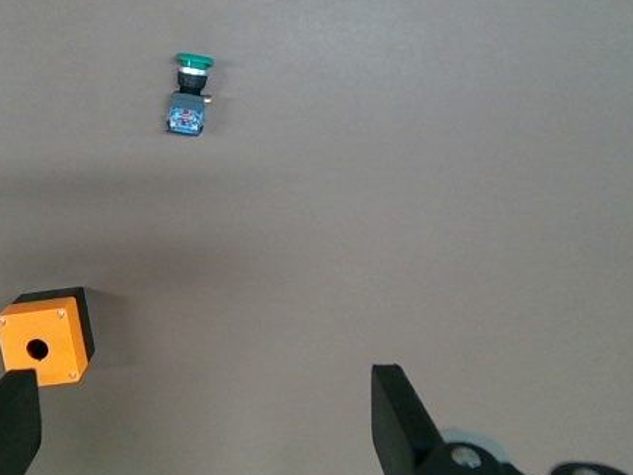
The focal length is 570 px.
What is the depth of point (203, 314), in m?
0.616
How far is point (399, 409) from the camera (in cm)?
12.5
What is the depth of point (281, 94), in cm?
57.9
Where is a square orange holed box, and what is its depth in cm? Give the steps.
Pixel: (43, 329)
Endpoints: (37, 293), (53, 384)
Span in the image = √((53 - 37)² + (384 - 293)²) = 92 px
Actual span ≈ 9.3 cm
Depth = focal length · actual span / span in the image = 570 · 9.3 / 92 = 57.6 cm
